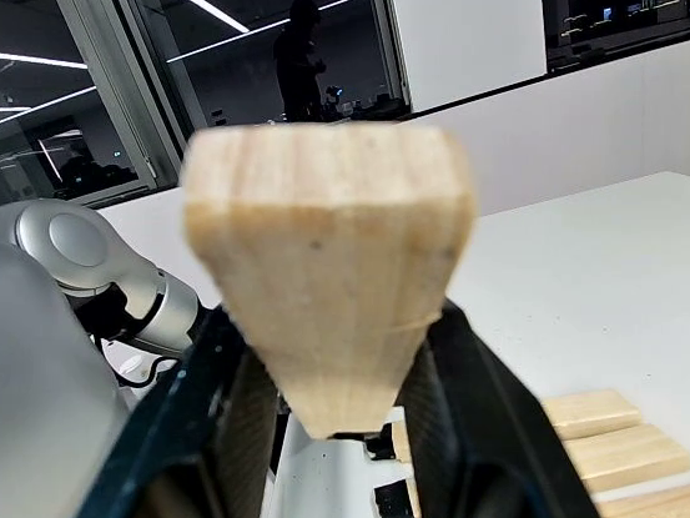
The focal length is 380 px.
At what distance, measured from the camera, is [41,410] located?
19.4 cm

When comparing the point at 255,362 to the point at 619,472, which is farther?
the point at 619,472

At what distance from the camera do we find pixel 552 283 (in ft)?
1.742

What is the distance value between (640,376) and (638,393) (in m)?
0.024

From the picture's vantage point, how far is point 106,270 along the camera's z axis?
31.4 centimetres

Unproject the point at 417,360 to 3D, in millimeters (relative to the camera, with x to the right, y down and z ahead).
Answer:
(13, 18, 67)

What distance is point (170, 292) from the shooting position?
38.0 centimetres

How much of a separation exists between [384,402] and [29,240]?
0.297 meters

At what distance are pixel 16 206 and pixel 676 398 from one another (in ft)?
1.816

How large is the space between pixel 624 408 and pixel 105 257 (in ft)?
1.487

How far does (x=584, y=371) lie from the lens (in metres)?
0.376

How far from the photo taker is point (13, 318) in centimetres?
20.7

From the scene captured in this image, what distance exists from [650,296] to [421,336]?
0.523 m

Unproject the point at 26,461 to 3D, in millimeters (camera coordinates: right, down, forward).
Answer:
(-149, 95, 177)

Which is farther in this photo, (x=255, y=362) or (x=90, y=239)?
(x=90, y=239)

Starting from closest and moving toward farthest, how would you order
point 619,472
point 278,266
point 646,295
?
1. point 278,266
2. point 619,472
3. point 646,295

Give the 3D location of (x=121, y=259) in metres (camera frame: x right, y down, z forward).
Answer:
(-0.191, 0.000, 0.331)

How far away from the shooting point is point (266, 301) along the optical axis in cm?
5.6

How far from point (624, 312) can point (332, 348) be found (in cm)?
49.9

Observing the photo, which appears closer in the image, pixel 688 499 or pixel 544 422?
pixel 544 422

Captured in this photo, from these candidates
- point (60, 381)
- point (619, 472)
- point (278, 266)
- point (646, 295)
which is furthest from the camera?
point (646, 295)

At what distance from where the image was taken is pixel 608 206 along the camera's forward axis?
0.697 meters

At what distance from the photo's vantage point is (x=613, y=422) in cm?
31.2
